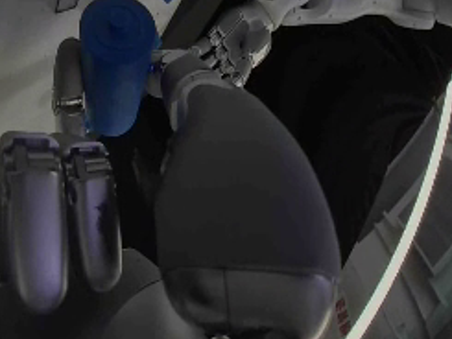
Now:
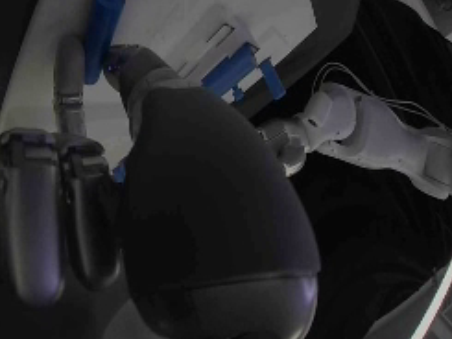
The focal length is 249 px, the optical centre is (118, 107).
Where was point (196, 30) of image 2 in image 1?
out of view
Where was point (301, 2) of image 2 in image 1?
out of view
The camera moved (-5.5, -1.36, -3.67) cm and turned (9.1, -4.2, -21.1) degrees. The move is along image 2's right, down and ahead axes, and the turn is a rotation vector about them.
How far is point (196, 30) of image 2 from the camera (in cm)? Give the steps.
In image 1: out of view, so can't triangulate
Depth ≈ 17.0 cm
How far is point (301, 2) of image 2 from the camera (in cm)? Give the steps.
In image 1: out of view, so can't triangulate
Depth ≈ 21.7 cm
